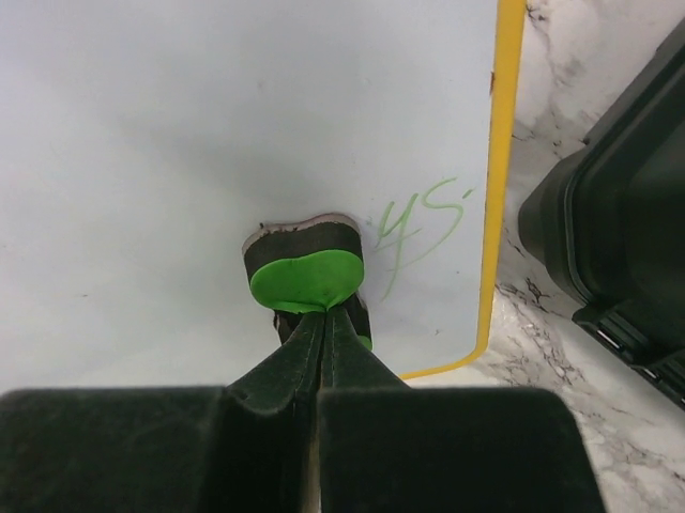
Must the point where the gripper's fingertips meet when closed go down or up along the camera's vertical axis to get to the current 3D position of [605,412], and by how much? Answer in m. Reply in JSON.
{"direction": "down", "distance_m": 0.075}

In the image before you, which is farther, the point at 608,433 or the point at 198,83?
the point at 608,433

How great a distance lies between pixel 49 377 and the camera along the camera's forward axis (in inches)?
7.45

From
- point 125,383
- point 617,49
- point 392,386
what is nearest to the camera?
point 392,386

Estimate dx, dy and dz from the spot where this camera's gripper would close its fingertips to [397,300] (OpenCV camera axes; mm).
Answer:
(29, -1, 34)

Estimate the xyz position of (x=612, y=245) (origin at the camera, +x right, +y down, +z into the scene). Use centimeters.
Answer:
(8.3, -0.4, 13.0)

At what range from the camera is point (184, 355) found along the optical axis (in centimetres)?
19.1

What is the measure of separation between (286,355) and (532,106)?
0.221 m

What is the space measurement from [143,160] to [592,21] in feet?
0.836

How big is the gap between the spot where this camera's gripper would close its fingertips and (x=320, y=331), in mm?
32

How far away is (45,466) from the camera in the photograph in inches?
1.20

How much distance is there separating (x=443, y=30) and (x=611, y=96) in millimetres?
198

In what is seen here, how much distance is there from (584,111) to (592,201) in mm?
138

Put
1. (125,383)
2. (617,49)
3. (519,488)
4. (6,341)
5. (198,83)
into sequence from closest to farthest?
1. (519,488)
2. (198,83)
3. (6,341)
4. (125,383)
5. (617,49)

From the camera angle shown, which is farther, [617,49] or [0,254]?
[617,49]

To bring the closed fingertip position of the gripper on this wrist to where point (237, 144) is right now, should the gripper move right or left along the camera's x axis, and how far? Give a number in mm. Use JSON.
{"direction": "left", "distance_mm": 25}

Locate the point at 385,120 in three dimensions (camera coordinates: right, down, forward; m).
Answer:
(0.011, -0.038, 0.116)

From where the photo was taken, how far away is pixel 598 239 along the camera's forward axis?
13.4 centimetres

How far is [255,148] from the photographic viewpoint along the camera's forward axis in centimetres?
12.0

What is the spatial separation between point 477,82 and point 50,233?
0.136m

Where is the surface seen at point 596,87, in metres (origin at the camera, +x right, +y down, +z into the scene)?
(0.145, -0.099, 0.240)

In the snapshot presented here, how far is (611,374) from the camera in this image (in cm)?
25.3

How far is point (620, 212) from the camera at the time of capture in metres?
0.126

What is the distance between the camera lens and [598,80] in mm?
239

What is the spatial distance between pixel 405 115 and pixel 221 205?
0.063 meters

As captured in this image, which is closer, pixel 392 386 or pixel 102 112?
pixel 392 386

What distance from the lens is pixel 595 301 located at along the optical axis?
0.144 metres
